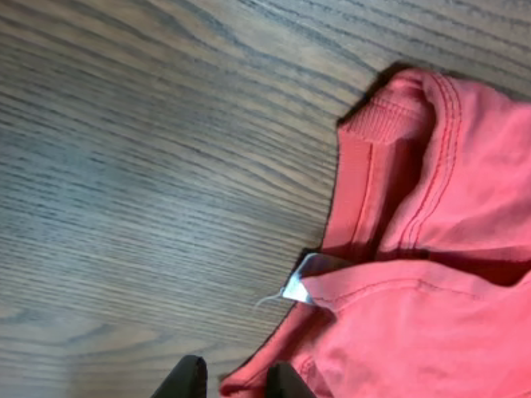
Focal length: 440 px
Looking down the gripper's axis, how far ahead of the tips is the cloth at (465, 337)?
I'd say 120 mm.

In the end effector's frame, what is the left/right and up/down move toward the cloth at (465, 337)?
It's 128 mm to the right and 91 mm down.

